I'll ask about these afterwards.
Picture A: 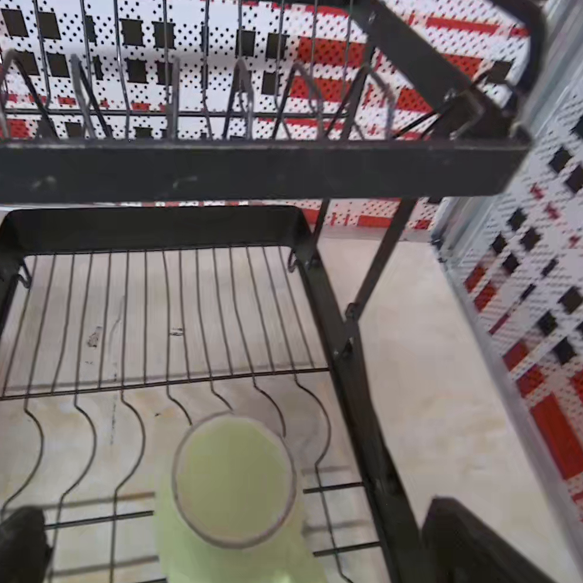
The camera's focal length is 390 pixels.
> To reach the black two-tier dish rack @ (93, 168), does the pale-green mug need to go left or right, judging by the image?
Left.
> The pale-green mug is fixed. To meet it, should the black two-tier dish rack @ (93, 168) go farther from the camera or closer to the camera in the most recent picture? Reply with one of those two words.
Farther.
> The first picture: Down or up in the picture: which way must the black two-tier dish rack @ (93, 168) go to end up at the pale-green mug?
Down.
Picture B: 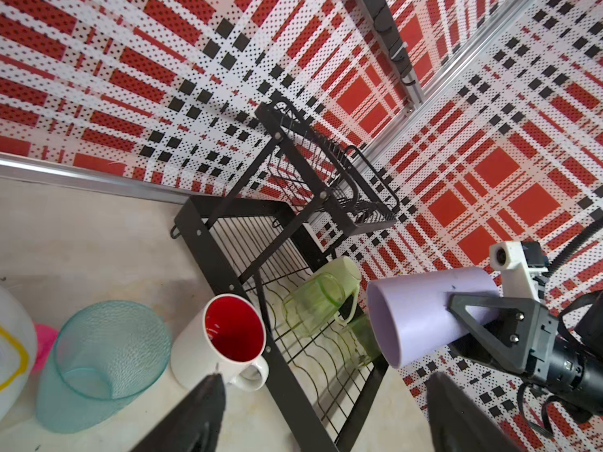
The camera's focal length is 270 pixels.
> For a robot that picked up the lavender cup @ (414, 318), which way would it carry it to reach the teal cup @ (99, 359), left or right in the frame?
Left.
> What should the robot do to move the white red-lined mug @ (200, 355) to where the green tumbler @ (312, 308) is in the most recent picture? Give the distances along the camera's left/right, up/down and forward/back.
Right: 114 mm, up: 4 mm and forward: 169 mm.
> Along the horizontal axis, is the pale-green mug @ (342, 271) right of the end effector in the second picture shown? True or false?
True.
